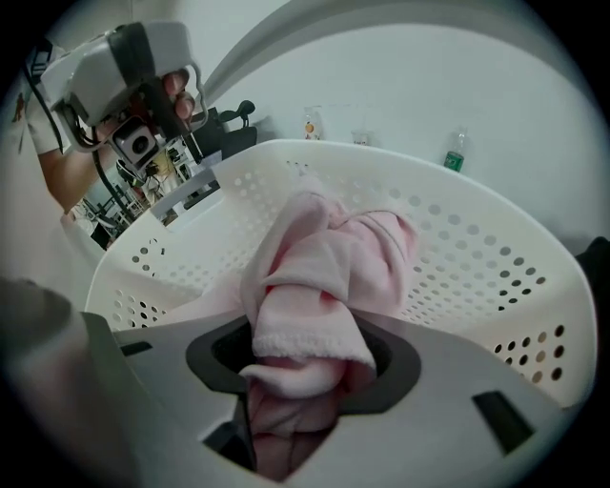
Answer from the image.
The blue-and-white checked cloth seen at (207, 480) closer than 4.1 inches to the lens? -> I don't see the blue-and-white checked cloth anywhere in the frame.
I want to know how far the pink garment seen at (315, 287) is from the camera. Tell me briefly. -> Roughly 3.2 inches.
